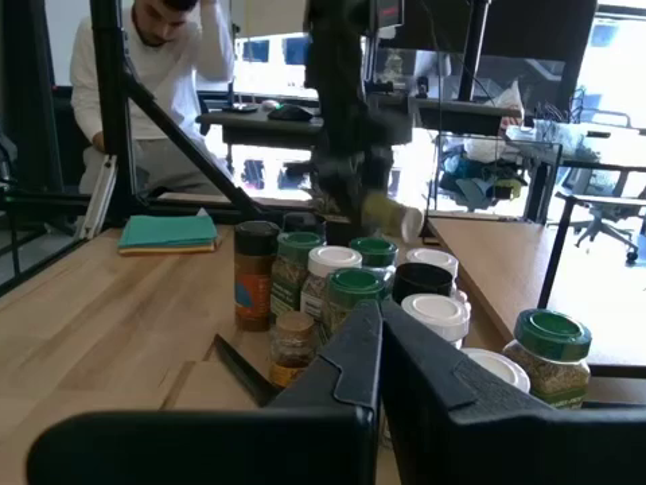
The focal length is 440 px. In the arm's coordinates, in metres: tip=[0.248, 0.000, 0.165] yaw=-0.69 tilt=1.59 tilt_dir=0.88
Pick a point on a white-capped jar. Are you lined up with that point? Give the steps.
White-capped jar: at (439, 310)
Spot straight below the gripper: below the picture
Offset right in the picture ≈ 0.062 m
Offset up in the picture ≈ 0.154 m
Picture right, in the arm's axes = (cos(yaw), sin(yaw)) = (cos(-0.69), sin(-0.69)) = (0.771, -0.637)
Picture up, in the arm's axes = (-sin(yaw), cos(yaw)) = (0.637, 0.771)
Move = offset right × picture right + offset up × picture up = 0.062 × (0.771, -0.637) + 0.154 × (0.637, 0.771) = (0.146, 0.079) m
Target = tip + move = (0.248, 0.000) + (0.146, 0.079) = (0.394, 0.079) m
Length of the move = √(0.146² + 0.079²) = 0.166 m
Lined up (within 0.02 m)? 0.166 ≥ 0.02, so no
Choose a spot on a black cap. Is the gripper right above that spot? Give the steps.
Black cap: at (256, 233)
Spot straight below the gripper: below the picture
Offset right in the picture ≈ -0.081 m
Offset up in the picture ≈ 0.296 m
Picture right, in the arm's axes = (cos(yaw), sin(yaw)) = (cos(-0.69), sin(-0.69)) = (0.771, -0.637)
Picture up, in the arm's axes = (-sin(yaw), cos(yaw)) = (0.637, 0.771)
Move = offset right × picture right + offset up × picture up = -0.081 × (0.771, -0.637) + 0.296 × (0.637, 0.771) = (0.126, 0.280) m
Target = tip + move = (0.248, 0.000) + (0.126, 0.280) = (0.374, 0.280) m
Length of the move = √(0.126² + 0.280²) = 0.307 m
Lined up (within 0.02 m)? 0.307 ≥ 0.02, so no
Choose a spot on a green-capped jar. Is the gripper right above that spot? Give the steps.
Green-capped jar: at (298, 243)
Spot straight below the gripper: below the picture
Offset right in the picture ≈ -0.039 m
Offset up in the picture ≈ 0.267 m
Picture right, in the arm's axes = (cos(yaw), sin(yaw)) = (cos(-0.69), sin(-0.69)) = (0.771, -0.637)
Picture up, in the arm's axes = (-sin(yaw), cos(yaw)) = (0.637, 0.771)
Move = offset right × picture right + offset up × picture up = -0.039 × (0.771, -0.637) + 0.267 × (0.637, 0.771) = (0.140, 0.231) m
Target = tip + move = (0.248, 0.000) + (0.140, 0.231) = (0.388, 0.231) m
Length of the move = √(0.140² + 0.231²) = 0.270 m
Lined up (within 0.02 m)? 0.270 ≥ 0.02, so no
